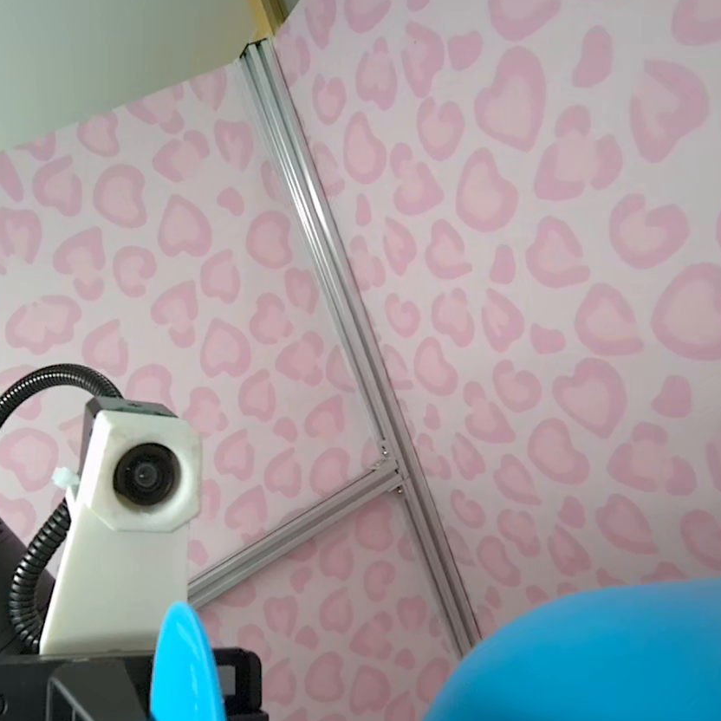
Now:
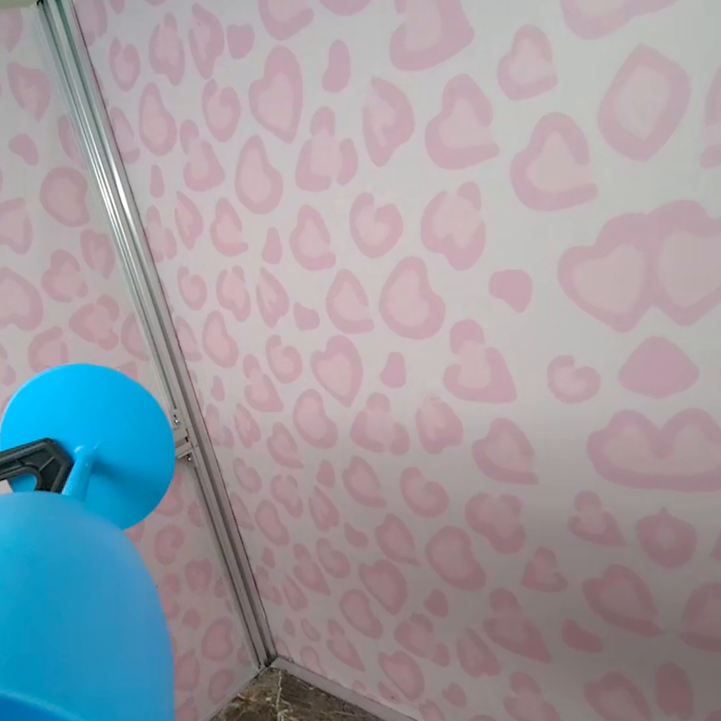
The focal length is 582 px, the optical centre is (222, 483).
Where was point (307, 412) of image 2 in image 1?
[547, 443]
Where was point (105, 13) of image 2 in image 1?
[308, 51]
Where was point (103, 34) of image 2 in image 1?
[306, 72]
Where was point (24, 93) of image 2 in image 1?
[229, 147]
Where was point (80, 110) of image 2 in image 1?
[281, 152]
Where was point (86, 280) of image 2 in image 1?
[290, 319]
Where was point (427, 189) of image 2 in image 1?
out of view
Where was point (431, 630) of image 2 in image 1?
out of view
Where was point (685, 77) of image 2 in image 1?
out of view
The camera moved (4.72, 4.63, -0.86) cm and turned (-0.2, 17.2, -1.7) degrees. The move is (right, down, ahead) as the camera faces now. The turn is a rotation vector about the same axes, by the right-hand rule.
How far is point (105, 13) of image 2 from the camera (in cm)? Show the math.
Match in image 1: (308, 51)
Lens distortion: small, but non-square pixels can throw off triangulation
Depth by eye ≈ 70.6 cm
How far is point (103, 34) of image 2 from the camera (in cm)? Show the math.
Match in image 1: (306, 72)
Lens distortion: small, but non-square pixels can throw off triangulation
Depth by eye ≈ 72.4 cm
